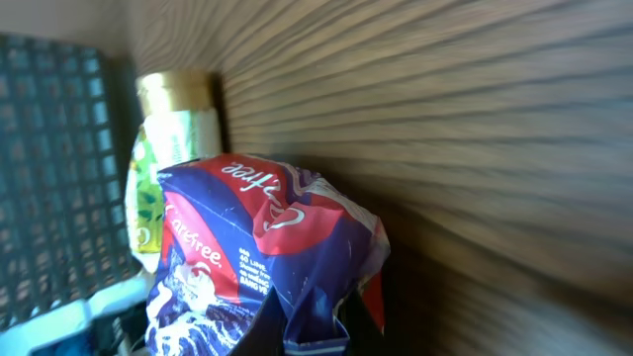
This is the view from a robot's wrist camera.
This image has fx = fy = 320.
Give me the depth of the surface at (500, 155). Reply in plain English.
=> Roughly 0.085 meters from the viewpoint.
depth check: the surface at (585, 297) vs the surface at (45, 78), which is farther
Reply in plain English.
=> I'd go with the surface at (45, 78).
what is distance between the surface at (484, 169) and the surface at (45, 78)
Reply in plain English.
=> approx 0.483 meters
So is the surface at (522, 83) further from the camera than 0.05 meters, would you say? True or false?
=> True
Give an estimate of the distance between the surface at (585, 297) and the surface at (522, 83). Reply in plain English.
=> About 0.053 meters apart.
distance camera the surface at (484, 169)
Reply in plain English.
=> The depth is 0.089 meters.
